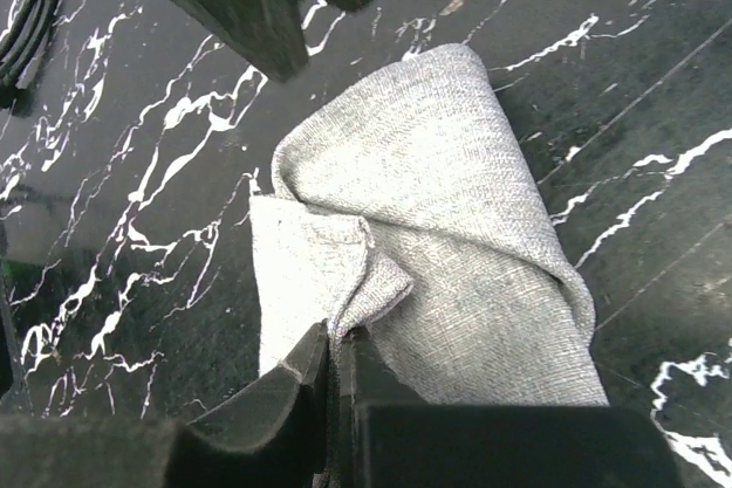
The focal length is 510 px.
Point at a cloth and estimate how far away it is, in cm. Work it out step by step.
Position in the image: (405, 245)
Edge pixels: (253, 242), (549, 223)
Size in the image = sqrt((549 - 253)^2 + (242 - 223)^2) = 297 px
Actual size: about 8.8 cm
Depth = focal length * actual size / size in the image = 510 * 8.8 / 297 = 15.1 cm
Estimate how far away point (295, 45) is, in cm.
10.3
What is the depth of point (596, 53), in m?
0.142
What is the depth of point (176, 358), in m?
0.225
